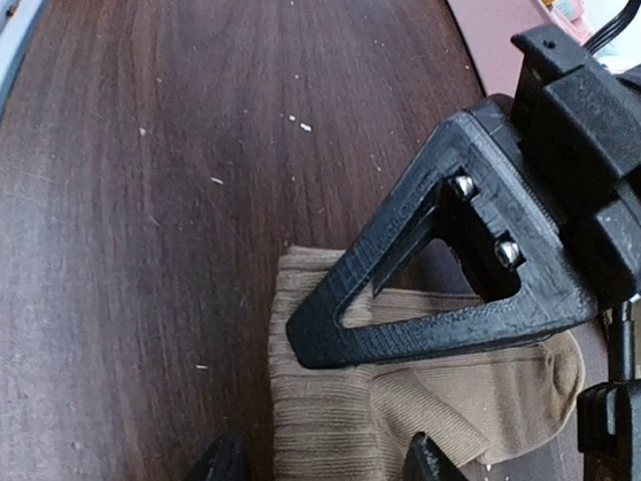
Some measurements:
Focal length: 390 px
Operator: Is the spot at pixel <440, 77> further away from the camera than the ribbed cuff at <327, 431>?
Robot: yes
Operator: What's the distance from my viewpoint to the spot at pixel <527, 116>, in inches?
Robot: roughly 3.5 inches
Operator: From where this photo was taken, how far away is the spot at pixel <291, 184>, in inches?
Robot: roughly 5.9 inches
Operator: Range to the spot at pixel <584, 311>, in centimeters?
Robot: roughly 7.5 centimeters
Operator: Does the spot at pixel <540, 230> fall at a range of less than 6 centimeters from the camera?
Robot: no
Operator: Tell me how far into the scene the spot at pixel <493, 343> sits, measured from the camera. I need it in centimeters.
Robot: roughly 8.6 centimeters
